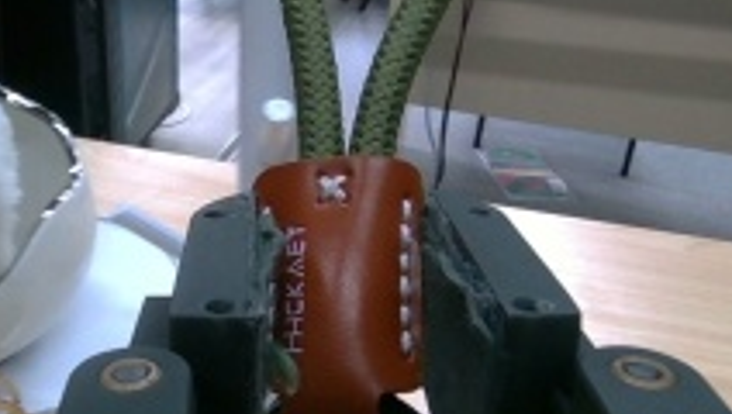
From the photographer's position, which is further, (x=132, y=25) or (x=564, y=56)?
(x=132, y=25)

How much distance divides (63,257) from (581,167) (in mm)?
2072

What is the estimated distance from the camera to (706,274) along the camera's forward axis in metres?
0.463

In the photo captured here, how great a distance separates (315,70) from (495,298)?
0.046 meters

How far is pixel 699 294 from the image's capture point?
441 mm

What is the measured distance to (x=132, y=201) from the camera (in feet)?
1.531

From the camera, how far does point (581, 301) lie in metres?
0.422

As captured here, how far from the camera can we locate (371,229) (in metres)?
0.095

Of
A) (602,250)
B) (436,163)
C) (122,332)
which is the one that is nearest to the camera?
(122,332)

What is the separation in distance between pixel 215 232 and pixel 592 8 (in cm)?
148.5

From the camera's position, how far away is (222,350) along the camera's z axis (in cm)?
7.3

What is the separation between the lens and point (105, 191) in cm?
46.9

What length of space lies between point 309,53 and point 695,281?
405mm

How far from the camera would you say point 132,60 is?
5.777ft

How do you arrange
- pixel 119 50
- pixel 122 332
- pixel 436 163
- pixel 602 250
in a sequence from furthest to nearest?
pixel 436 163, pixel 119 50, pixel 602 250, pixel 122 332

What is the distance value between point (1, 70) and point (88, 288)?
121.1 centimetres

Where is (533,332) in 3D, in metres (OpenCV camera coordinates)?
(0.016, 0.012, 0.076)

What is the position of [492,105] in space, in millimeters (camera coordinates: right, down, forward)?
(250, -206, 1563)

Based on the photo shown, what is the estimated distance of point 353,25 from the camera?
10.976 feet

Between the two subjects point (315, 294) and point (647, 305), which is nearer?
point (315, 294)

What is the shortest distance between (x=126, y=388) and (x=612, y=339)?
1.187ft

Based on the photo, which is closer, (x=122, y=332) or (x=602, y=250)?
(x=122, y=332)

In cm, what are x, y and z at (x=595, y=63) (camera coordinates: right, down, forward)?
(43.6, -27.6, 150.7)
